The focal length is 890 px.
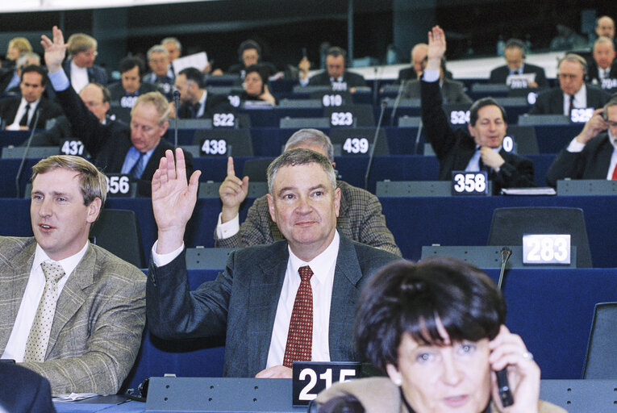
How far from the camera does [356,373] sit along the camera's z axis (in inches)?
78.9

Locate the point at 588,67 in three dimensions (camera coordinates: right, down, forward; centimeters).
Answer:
(351, -174, 1114)

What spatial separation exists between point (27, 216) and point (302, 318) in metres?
2.58

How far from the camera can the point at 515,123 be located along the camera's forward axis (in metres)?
8.67

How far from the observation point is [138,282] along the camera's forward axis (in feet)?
9.05

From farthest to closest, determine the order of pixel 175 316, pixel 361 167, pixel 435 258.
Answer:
1. pixel 361 167
2. pixel 175 316
3. pixel 435 258

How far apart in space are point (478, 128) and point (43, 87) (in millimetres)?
4957

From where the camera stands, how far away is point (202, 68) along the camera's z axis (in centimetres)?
1191

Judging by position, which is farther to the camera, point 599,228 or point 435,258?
point 599,228

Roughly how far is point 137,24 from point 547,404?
16450 mm

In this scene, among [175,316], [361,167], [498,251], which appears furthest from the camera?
[361,167]

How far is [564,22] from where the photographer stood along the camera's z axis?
52.3 ft

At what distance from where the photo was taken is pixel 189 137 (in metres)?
7.50

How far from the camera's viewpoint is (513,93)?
966 cm

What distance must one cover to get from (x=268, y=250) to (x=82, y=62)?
299 inches

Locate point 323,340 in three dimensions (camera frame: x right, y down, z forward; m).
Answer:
(0.04, 0.39, 2.57)

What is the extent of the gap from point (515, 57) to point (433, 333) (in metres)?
10.2

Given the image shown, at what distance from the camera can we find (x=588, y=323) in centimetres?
303

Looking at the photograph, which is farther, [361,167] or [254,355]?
[361,167]

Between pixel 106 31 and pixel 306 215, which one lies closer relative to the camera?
pixel 306 215

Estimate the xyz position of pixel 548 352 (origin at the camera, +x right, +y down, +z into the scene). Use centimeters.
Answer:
(81, 50, 302)

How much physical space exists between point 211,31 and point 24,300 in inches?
591

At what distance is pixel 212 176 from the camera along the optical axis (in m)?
5.98
